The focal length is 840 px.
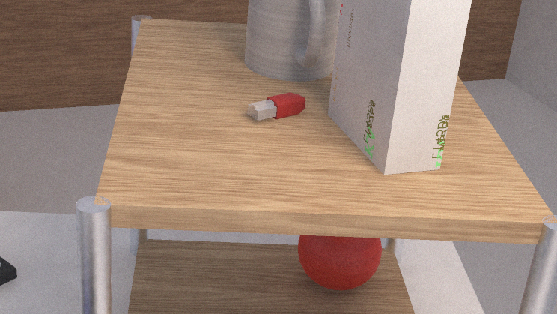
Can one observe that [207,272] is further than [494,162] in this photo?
Yes

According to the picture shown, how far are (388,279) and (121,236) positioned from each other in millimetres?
265

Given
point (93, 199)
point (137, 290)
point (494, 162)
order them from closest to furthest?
point (93, 199)
point (494, 162)
point (137, 290)

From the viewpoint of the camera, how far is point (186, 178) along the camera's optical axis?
0.469m

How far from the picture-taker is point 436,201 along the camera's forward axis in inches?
18.53

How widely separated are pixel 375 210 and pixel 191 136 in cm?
12.9

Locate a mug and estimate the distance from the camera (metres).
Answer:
(290, 17), 0.592 metres

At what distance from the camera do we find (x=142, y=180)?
0.464 metres

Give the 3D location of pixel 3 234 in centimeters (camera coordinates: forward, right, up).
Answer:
(82.4, -27.0, -7.6)

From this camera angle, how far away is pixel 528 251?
252.0cm

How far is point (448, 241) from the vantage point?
0.884m

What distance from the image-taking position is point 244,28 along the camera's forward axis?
2.338 feet

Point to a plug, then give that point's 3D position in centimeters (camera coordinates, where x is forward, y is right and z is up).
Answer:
[277,106], at (54.5, -0.1, 3.2)

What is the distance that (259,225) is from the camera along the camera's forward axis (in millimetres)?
449

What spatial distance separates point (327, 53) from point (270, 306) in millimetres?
241

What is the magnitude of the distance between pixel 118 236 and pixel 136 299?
0.124 metres

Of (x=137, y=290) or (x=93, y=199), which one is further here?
(x=137, y=290)

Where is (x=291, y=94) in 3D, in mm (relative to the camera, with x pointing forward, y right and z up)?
(559, 9, 42)

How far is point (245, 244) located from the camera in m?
0.820
